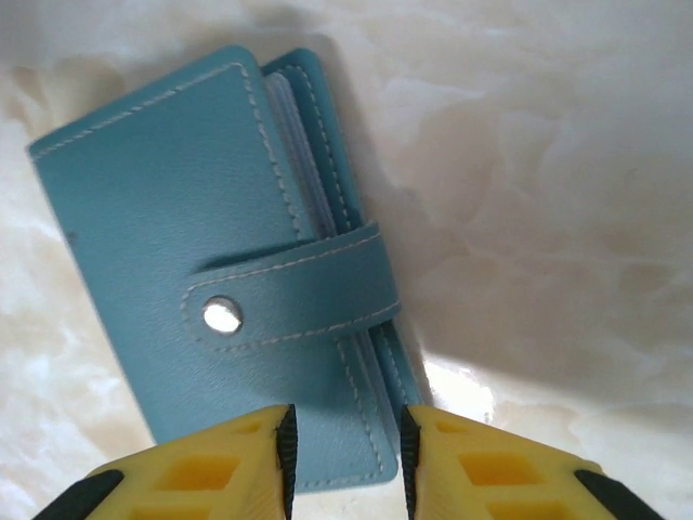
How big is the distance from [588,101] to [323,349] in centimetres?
7.6

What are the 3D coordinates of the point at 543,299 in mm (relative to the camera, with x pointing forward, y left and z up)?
(99, -46, -8)

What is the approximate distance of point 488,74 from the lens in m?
0.089

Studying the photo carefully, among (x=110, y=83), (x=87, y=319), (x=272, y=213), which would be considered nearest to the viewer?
(x=272, y=213)

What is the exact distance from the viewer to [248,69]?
85 millimetres

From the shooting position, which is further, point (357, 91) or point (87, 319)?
point (87, 319)

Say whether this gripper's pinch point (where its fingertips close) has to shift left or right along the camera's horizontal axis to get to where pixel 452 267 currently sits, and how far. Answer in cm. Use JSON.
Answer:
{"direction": "right", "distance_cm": 2.5}

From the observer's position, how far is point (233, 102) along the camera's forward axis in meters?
0.087

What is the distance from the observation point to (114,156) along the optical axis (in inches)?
3.78

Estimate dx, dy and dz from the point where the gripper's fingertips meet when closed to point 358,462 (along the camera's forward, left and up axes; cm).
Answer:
(1.1, -0.2, -1.3)

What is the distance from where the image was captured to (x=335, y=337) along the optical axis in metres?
0.093

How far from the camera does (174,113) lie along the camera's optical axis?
0.090m

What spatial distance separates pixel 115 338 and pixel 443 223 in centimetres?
8.9

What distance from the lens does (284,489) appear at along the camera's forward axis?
0.276ft

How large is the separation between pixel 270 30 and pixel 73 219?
66mm

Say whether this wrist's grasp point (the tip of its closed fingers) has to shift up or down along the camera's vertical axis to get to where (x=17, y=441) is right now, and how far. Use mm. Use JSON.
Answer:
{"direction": "down", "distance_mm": 36}

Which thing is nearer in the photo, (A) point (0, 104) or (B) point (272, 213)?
(B) point (272, 213)

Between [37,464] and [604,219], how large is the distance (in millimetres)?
217

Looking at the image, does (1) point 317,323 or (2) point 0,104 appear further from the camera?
(2) point 0,104

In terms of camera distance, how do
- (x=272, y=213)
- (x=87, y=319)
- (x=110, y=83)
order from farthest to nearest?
(x=87, y=319) > (x=110, y=83) > (x=272, y=213)

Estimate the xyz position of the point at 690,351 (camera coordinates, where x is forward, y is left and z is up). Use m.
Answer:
(0.093, -0.076, -0.019)

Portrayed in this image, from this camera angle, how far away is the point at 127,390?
0.474 feet

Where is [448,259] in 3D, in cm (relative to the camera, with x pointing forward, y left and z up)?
(10.2, -2.5, 0.1)

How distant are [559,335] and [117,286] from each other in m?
0.108

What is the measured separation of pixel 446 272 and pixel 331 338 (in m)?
0.033

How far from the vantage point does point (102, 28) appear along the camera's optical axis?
111 millimetres

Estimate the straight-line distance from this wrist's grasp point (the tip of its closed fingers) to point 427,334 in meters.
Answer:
0.031
